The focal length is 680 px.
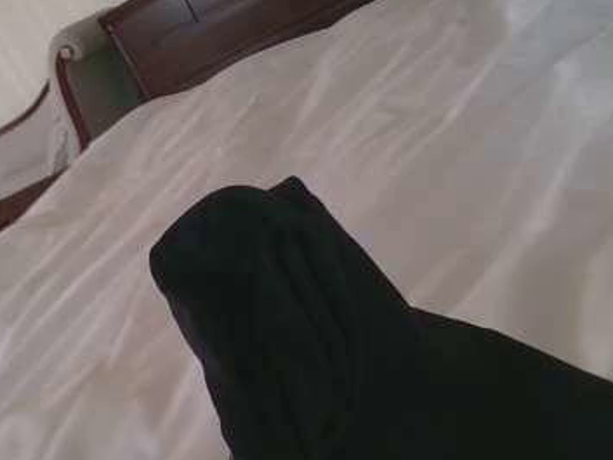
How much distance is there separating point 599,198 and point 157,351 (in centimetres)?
31.5

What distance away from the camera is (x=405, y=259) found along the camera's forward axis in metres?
0.466

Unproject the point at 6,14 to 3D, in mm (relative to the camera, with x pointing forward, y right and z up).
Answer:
(3547, -1559, 1117)

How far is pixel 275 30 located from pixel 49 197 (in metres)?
1.946

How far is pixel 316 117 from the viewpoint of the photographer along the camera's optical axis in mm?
861

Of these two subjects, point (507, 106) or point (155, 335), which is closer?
point (155, 335)

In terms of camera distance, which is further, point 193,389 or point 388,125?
point 388,125

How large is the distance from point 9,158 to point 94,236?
3242 millimetres

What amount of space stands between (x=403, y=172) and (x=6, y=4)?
11.636ft

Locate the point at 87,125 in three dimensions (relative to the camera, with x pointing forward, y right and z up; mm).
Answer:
(3004, -966, 458)

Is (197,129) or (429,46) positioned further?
(197,129)

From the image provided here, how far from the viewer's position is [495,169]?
0.522 m

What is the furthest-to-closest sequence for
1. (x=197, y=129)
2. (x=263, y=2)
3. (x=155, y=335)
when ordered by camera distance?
(x=263, y=2) > (x=197, y=129) > (x=155, y=335)

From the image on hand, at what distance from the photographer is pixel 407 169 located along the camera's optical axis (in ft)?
1.907

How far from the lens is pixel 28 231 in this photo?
1.018 meters

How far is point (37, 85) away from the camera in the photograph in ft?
12.120

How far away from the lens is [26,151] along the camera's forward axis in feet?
12.205

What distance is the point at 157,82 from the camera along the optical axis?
10.293ft

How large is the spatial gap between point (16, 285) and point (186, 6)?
7.847ft

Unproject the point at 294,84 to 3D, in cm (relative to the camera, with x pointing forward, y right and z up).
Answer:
(108.6, -2.0, 22.4)

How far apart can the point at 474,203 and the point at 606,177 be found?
86 millimetres

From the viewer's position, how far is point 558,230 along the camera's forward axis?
1.380 ft

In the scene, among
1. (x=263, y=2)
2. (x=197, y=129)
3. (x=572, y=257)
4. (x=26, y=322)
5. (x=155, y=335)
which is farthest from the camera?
(x=263, y=2)
